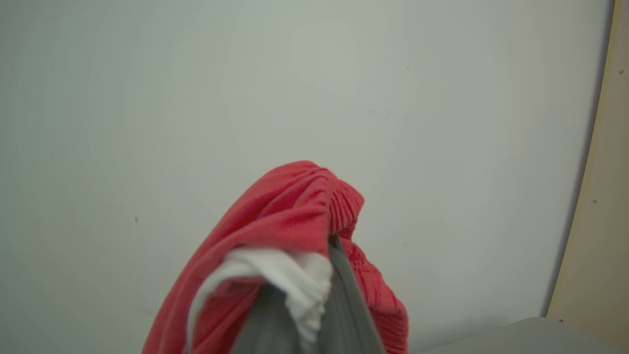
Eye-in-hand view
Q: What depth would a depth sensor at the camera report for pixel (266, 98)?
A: 15.3 inches, roughly.
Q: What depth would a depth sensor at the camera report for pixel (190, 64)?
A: 13.6 inches, roughly.
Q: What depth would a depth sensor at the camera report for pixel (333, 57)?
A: 16.1 inches, roughly.
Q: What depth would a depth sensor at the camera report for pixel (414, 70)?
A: 18.3 inches, roughly.
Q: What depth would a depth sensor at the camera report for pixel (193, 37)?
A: 13.4 inches, roughly.
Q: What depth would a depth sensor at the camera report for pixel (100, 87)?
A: 12.5 inches, roughly.
